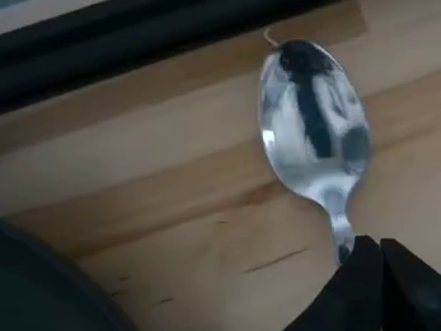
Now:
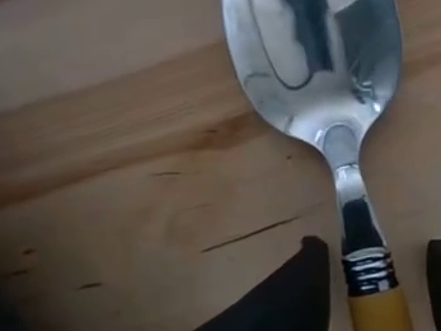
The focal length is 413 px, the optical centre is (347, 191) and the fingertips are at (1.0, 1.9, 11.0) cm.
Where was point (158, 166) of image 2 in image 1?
[212, 218]
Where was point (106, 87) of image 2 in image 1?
[181, 169]
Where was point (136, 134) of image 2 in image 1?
[200, 198]
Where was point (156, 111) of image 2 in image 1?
[213, 183]
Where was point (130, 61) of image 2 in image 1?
[197, 153]
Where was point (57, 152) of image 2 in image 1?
[147, 211]
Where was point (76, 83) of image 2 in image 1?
[162, 167]
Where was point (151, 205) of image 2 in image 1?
[208, 243]
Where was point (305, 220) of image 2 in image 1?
[312, 250]
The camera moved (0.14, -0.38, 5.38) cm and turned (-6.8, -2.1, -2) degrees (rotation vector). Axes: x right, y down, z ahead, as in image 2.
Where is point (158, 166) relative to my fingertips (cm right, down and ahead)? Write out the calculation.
Match in image 1: (212, 218)
Lens distortion: small
Without the rotation = (212, 218) rotated by (6.8, 2.1, 2) degrees = (229, 164)
Shift in x = 229 - 158 = 71 px
Pixels from centre = 229 - 347 = -118 px
Depth = (focal length · move right - pixels from centre · move ahead) / shift = (413 · 0.14 - (-118) · 5.38) / 71 = (57.82 - (-634.84)) / 71 = 692.66 / 71 = 9.8 cm
Right of the camera = (x - centre x) · depth / focal length = (158 - 347) · 9.8 / 413 = -4.5 cm
Down from the camera = (y - centre y) · depth / focal length = (166 - 191) · 9.8 / 413 = -0.6 cm
From the fingertips = (right, down, depth) - fingertips = (-4.5, -0.6, 9.8) - (1.0, 1.9, 11.0) = (-5.5, -2.5, -1.2) cm
Would the fingertips close on that exact spot? no
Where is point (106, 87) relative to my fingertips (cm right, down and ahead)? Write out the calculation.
Match in image 1: (181, 169)
Lens distortion: small
Without the rotation = (181, 169) rotated by (6.8, 2.1, 2) degrees = (198, 114)
Shift in x = 198 - 106 = 92 px
Pixels from centre = 198 - 347 = -149 px
Depth = (focal length · move right - pixels from centre · move ahead) / shift = (413 · 0.14 - (-149) · 5.38) / 92 = (57.82 - (-801.62)) / 92 = 859.44 / 92 = 9.3 cm
Right of the camera = (x - centre x) · depth / focal length = (106 - 347) · 9.3 / 413 = -5.4 cm
Down from the camera = (y - centre y) · depth / focal length = (87 - 191) · 9.3 / 413 = -2.3 cm
From the fingertips = (right, down, depth) - fingertips = (-5.4, -2.3, 9.3) - (1.0, 1.9, 11.0) = (-6.4, -4.2, -1.7) cm
Would the fingertips close on that exact spot? no
